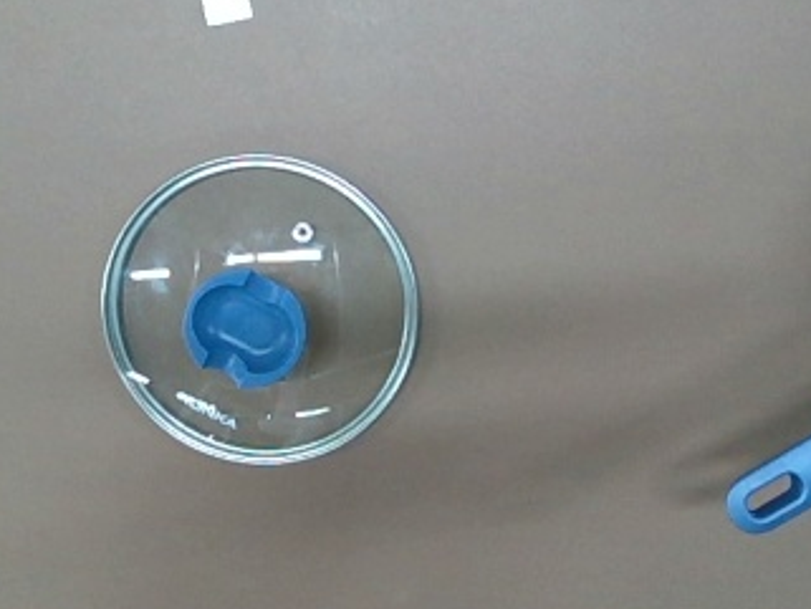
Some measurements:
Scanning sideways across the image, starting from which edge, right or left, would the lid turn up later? right
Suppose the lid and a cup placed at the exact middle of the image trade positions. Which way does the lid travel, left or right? right
